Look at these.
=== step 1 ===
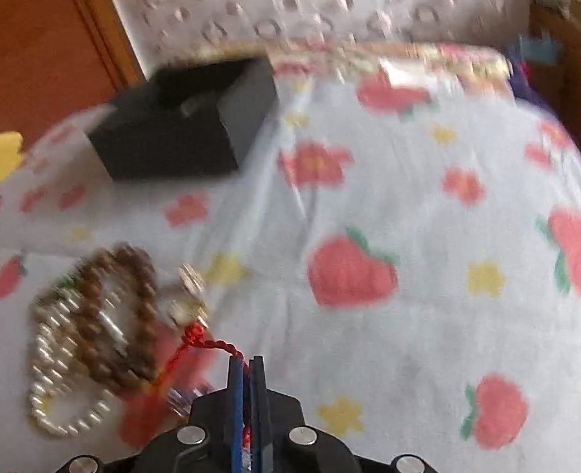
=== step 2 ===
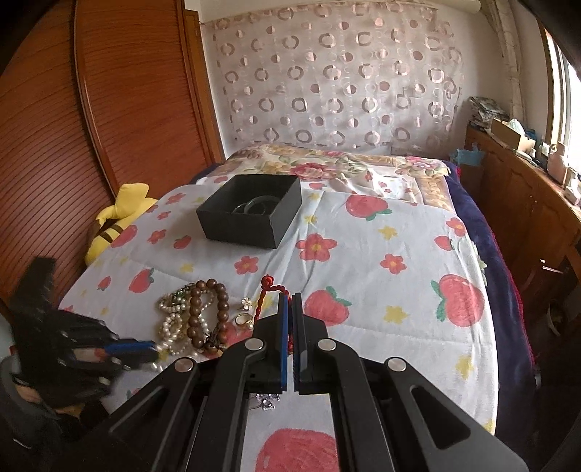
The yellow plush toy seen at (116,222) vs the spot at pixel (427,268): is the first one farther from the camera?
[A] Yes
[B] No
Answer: A
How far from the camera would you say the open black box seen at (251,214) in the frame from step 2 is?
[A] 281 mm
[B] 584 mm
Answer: A
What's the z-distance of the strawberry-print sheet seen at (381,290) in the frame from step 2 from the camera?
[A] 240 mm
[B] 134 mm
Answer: A
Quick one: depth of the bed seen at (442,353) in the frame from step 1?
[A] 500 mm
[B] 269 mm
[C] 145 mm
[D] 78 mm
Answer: C
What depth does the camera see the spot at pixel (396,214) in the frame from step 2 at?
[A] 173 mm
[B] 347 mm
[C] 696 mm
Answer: B
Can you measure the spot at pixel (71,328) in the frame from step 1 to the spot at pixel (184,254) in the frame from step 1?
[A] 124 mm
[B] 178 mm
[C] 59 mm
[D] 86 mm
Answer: D
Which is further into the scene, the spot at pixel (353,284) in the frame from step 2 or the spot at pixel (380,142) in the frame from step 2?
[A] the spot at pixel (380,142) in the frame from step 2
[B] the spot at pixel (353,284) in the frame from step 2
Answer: A
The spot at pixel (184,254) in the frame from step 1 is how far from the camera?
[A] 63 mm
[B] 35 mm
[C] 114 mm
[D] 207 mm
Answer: D
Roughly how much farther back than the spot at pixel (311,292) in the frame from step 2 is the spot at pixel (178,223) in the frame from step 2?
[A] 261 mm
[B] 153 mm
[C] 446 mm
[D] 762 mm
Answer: B
